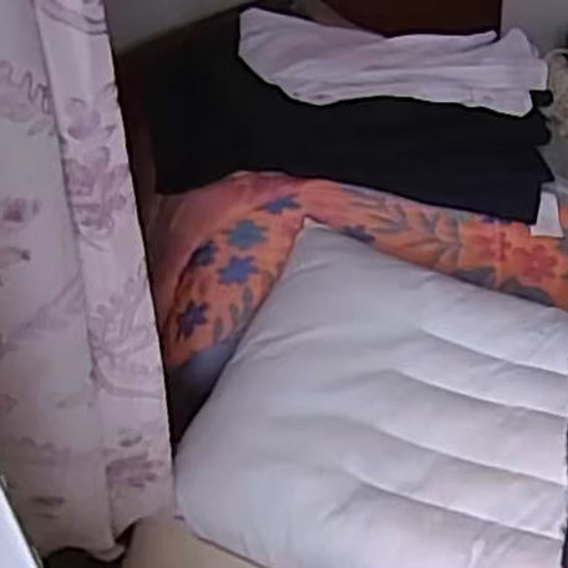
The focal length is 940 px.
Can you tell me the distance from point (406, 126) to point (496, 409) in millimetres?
428

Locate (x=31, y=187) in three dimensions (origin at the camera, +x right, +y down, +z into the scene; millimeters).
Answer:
(-136, -54, 539)

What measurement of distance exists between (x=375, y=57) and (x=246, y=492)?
23.24 inches

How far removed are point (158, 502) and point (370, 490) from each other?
7.91 inches

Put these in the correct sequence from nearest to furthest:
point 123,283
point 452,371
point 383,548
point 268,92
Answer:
point 123,283 → point 383,548 → point 452,371 → point 268,92

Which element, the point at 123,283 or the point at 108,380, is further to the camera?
the point at 108,380

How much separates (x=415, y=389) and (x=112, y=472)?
33.7cm

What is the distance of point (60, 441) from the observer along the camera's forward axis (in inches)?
28.73

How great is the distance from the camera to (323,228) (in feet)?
3.780

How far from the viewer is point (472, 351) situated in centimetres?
103.3

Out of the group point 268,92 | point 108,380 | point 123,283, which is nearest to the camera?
point 123,283

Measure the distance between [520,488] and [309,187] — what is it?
461 mm

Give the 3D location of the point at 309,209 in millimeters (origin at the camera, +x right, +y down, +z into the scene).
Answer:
(33, -94, 1191)

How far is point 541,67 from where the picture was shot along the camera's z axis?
1.237 meters

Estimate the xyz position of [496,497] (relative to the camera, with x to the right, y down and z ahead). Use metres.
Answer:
(0.208, 0.207, 0.928)

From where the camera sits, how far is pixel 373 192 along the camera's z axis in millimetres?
1198

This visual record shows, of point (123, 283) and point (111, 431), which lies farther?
point (111, 431)

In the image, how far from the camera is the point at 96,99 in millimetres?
549

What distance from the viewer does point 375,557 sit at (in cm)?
91.5

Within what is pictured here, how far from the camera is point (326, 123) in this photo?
1232 mm

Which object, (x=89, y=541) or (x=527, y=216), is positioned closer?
(x=89, y=541)

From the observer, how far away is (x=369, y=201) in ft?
3.927

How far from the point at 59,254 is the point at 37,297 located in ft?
0.105
